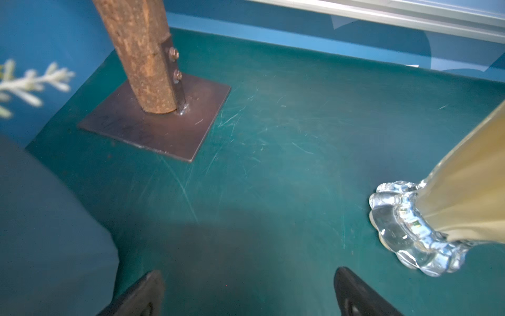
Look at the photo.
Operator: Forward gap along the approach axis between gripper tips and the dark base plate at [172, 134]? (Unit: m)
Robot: 0.139
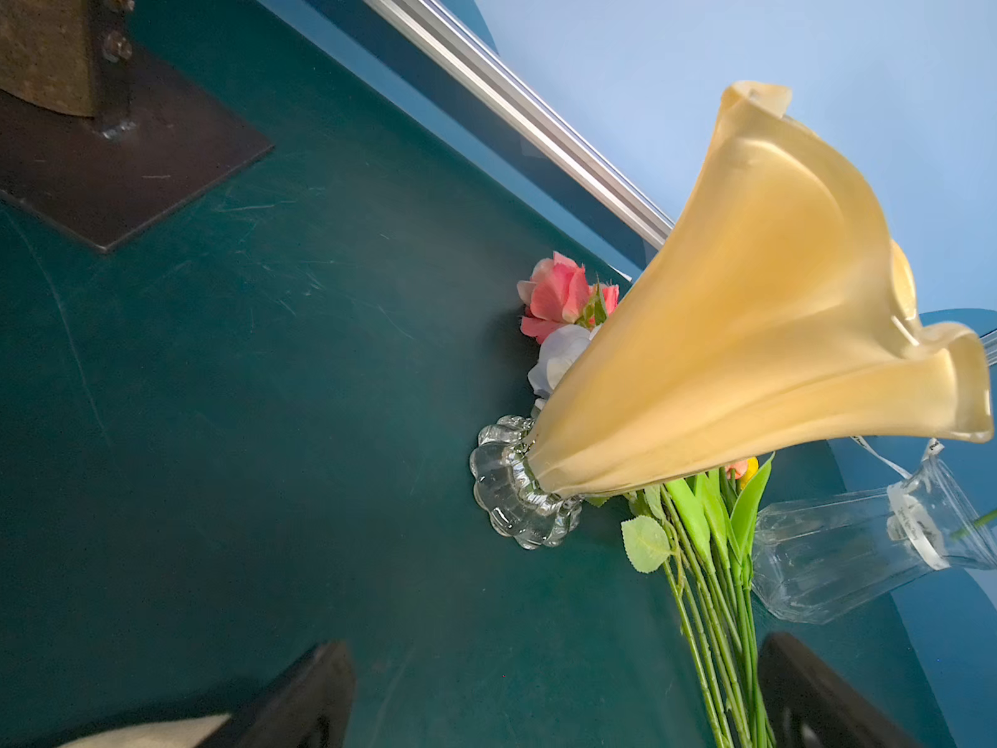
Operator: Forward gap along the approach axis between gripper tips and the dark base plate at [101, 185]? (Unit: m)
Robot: 0.160
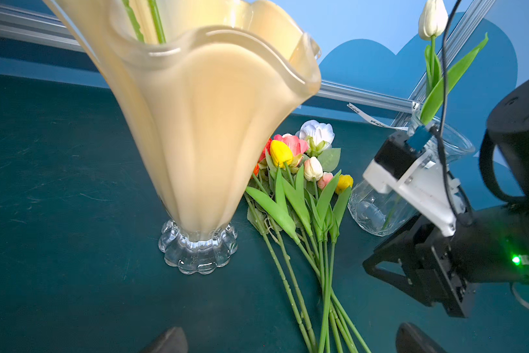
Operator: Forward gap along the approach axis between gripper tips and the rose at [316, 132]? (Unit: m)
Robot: 0.318
